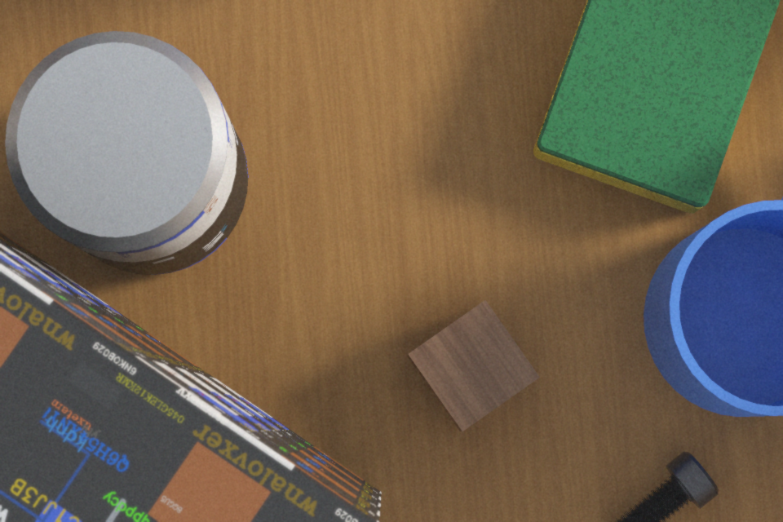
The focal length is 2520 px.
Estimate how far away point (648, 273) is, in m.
0.866
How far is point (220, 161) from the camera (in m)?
0.749
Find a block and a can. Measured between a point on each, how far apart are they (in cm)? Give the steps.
Block: pixel (473, 366), depth: about 83.3 cm
Can: pixel (127, 152), depth: about 74.6 cm
Gap in the image plane: about 12.4 cm
Depth gap = 83.3 - 74.6 = 8.7 cm
Straight-line distance = sqrt(gap in the image plane^2 + depth gap^2) = sqrt(12.4^2 + 8.7^2) = 15.1 cm
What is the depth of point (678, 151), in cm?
83.9
